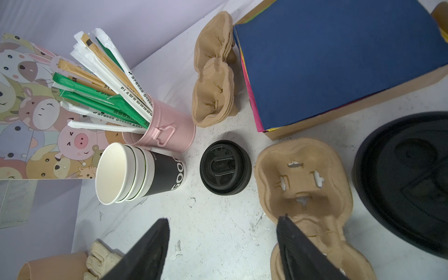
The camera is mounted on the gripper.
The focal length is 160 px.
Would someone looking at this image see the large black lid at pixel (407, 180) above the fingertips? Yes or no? yes
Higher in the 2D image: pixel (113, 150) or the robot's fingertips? pixel (113, 150)
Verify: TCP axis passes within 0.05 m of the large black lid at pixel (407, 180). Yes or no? no
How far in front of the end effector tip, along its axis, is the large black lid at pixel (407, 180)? roughly 0.8 in
